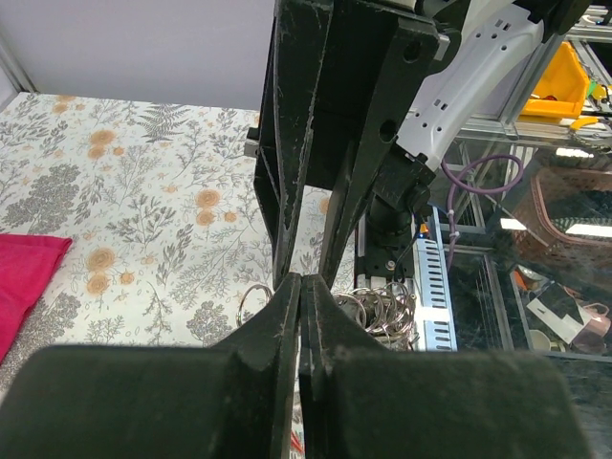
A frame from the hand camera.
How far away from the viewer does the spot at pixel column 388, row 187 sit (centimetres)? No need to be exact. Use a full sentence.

In camera coordinates, the spot at pixel column 388, row 187 has a depth of 48 cm.

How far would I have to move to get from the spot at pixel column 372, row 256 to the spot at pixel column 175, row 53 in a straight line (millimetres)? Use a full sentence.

Taking depth into account, the spot at pixel column 372, row 256 and the spot at pixel column 175, row 53 are 555 mm apart.

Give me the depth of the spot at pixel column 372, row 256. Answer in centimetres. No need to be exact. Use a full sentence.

From where the picture was taken, the spot at pixel column 372, row 256 is about 54 cm away.

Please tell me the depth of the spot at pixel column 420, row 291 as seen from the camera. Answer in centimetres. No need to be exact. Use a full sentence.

From the viewpoint of this photo, the spot at pixel column 420, row 291 is 52 cm away.

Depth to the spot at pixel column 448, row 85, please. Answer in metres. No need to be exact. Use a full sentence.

The spot at pixel column 448, row 85 has a depth from the camera of 0.44 m.

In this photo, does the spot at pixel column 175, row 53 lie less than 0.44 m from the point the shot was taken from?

No.

